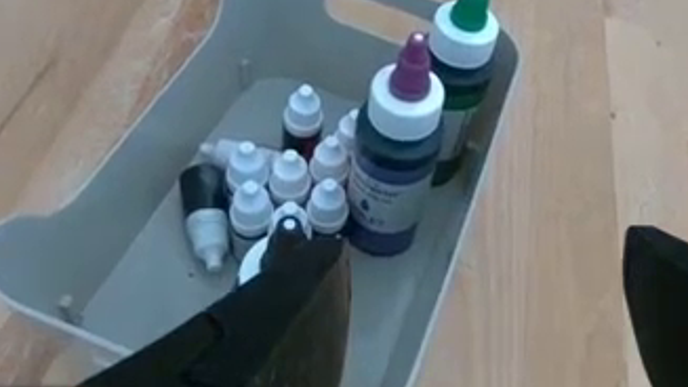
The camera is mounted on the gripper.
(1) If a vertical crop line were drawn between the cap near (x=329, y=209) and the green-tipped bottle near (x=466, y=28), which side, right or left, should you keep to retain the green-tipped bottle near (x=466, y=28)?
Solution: Right.
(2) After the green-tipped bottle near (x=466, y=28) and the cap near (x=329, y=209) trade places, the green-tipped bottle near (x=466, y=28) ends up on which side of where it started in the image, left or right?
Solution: Left.
